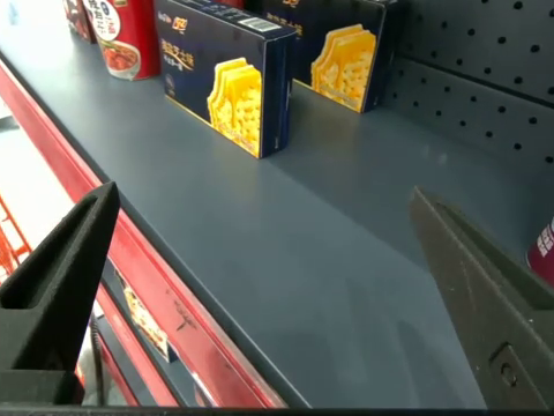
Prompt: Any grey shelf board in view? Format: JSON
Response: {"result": true}

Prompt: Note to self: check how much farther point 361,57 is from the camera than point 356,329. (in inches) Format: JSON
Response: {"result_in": 6.0}

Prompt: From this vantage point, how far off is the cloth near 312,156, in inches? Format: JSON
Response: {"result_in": null}

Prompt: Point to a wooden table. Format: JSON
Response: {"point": null}

